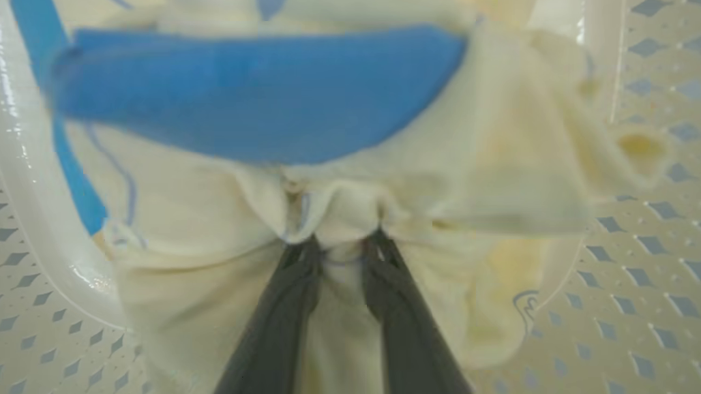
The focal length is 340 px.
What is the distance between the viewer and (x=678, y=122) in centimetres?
13.3

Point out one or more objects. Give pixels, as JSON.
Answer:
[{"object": "clothes", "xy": [508, 138]}]

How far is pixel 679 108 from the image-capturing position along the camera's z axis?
0.428ft

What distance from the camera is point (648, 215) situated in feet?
0.476

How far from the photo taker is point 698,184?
14.2cm

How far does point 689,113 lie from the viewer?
0.428ft

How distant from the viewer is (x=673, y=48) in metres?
0.120
